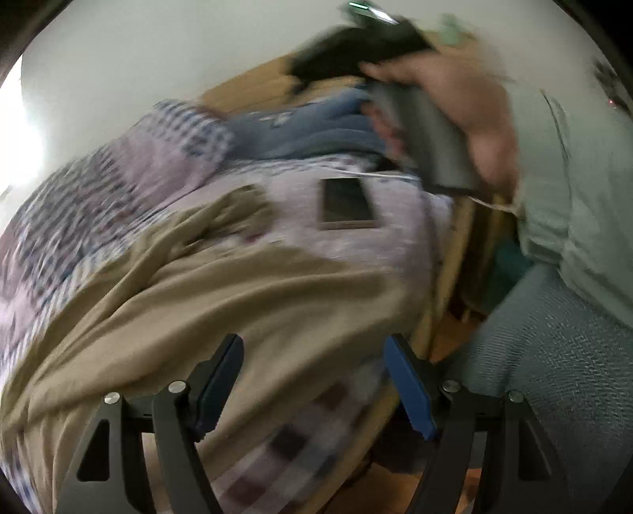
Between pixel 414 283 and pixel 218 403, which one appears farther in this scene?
pixel 414 283

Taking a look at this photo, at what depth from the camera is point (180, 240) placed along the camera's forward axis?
0.303 m

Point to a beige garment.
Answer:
(221, 300)

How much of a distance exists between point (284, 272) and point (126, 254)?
289 mm

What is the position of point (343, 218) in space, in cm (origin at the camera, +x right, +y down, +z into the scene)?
(4.8, -8.3, 35.5)

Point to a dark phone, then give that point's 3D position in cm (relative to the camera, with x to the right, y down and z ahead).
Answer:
(345, 201), at (5.8, -12.2, 39.4)

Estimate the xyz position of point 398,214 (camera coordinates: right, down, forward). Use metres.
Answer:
(0.137, -0.093, 0.354)

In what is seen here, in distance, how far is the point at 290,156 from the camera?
63.9 centimetres

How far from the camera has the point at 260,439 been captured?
148 millimetres

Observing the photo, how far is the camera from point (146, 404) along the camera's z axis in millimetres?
63

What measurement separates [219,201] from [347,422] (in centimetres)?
31.5

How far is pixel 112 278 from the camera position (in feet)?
0.987

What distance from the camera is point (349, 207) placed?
1.242 ft

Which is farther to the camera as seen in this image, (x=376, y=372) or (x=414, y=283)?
(x=414, y=283)

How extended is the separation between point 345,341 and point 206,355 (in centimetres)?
12.1

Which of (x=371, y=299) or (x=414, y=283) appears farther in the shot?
(x=414, y=283)

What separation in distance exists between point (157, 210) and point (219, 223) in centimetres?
46.5

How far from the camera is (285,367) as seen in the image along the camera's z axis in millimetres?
173

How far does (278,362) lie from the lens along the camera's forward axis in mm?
178
